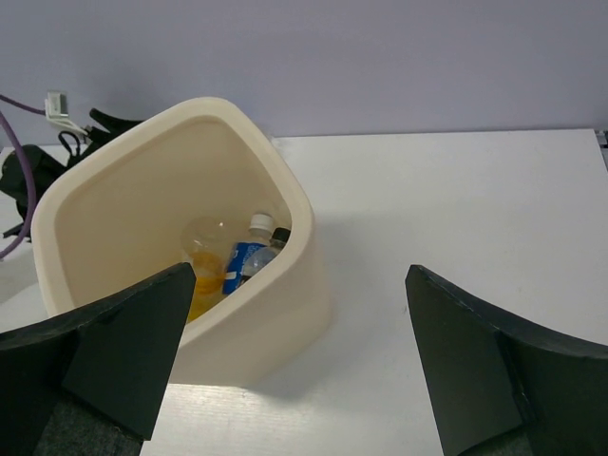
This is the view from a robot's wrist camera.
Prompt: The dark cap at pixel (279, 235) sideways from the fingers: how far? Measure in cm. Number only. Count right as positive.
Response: -3.4

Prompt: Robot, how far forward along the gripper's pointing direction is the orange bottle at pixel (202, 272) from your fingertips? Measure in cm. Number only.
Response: 16.9

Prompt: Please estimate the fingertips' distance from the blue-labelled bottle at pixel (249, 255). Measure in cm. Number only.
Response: 32.4

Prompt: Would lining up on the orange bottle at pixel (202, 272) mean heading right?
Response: no

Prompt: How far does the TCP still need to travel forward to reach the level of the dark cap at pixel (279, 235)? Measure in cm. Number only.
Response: 19.6

